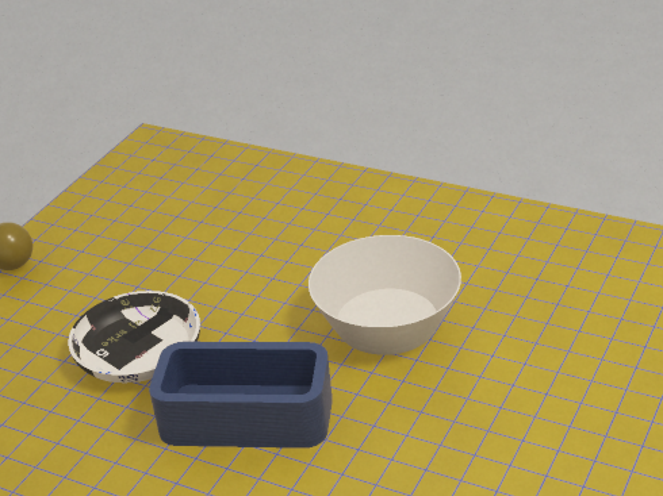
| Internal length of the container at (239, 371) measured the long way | 0.110 m |
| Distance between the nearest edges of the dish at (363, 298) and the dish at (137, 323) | 0.092 m |
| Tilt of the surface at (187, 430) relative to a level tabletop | 90° |
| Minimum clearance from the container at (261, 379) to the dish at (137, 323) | 0.009 m |
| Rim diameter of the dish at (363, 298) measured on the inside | 0.118 m |
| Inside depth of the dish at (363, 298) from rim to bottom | 0.042 m |
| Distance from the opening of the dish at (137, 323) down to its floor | 0.016 m |
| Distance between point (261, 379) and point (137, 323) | 0.140 m |
